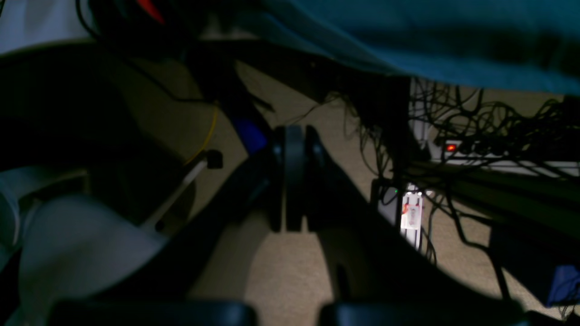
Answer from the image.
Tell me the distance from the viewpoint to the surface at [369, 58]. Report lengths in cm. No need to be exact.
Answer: Around 14 cm.
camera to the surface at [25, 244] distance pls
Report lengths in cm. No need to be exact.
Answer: Around 53 cm.
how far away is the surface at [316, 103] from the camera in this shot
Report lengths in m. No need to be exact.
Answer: Around 0.89 m.
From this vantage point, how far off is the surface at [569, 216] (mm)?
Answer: Around 204 mm.
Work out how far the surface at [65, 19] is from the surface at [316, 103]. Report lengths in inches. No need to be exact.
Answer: Around 30 in.
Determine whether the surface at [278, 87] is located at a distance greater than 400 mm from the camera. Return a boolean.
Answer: True
